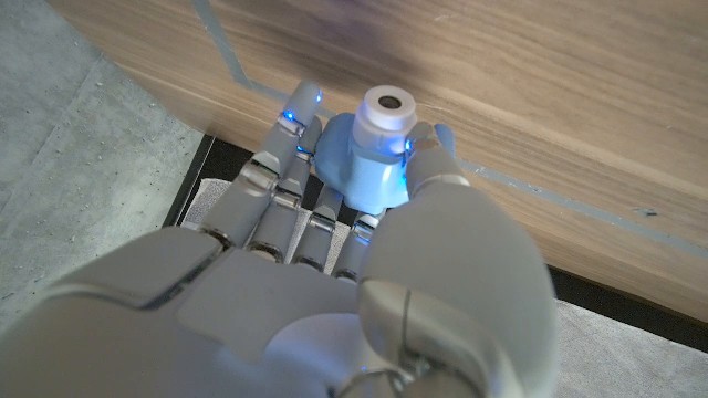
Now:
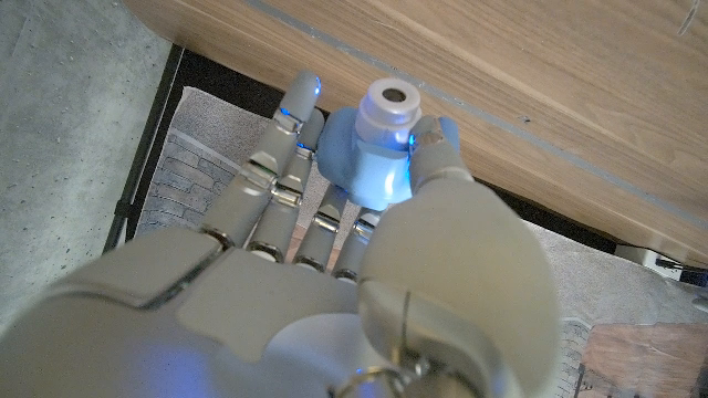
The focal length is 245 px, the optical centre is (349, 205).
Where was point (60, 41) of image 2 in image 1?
[89, 143]
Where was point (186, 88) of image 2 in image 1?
[205, 180]
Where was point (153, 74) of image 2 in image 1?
[184, 162]
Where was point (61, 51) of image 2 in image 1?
[89, 152]
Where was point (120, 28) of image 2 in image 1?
[154, 125]
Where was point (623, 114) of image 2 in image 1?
out of view
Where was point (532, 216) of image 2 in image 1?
[636, 316]
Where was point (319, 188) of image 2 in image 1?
hidden
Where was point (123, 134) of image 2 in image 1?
[146, 222]
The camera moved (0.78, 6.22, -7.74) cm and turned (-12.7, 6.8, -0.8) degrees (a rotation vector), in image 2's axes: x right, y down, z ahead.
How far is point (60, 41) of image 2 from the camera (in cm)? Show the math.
Same point in image 1: (89, 143)
Lens distortion: small, but non-square pixels can throw off triangulation
Estimated depth ≈ 36.4 cm
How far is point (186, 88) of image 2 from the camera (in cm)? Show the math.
Same point in image 1: (205, 180)
Lens distortion: small, but non-square pixels can throw off triangulation
Estimated depth ≈ 39.9 cm
